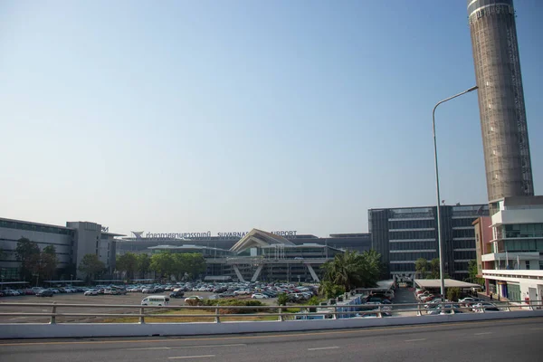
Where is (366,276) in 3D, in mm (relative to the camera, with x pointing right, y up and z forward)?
(13186, -13312, 64312)

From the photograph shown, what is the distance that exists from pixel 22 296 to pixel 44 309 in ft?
107

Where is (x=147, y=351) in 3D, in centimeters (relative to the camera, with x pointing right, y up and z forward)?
(-349, -478, 1294)

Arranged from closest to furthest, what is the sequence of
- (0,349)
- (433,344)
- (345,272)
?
(0,349), (433,344), (345,272)

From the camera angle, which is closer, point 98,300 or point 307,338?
point 307,338

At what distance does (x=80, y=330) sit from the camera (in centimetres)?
1527

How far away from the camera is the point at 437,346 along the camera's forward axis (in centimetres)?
1567

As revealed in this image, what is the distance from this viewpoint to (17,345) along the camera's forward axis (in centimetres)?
1302

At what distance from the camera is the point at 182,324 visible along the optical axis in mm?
17141

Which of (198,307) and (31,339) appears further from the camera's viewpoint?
(198,307)

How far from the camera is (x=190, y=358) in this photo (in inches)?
477

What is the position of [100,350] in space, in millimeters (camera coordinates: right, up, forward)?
(-4752, -4702, 12781)

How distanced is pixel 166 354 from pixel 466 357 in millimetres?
8681

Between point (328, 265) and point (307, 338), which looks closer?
point (307, 338)

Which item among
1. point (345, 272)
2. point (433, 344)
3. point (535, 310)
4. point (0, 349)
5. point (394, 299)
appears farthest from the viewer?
point (394, 299)

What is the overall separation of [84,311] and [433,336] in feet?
140

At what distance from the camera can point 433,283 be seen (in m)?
73.6

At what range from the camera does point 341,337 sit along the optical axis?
58.6 feet

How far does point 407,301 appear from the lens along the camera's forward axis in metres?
69.0

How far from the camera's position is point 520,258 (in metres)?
75.9

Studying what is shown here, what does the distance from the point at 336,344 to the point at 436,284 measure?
60.7 metres

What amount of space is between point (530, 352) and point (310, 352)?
687 cm

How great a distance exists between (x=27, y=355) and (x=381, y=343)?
11023 mm
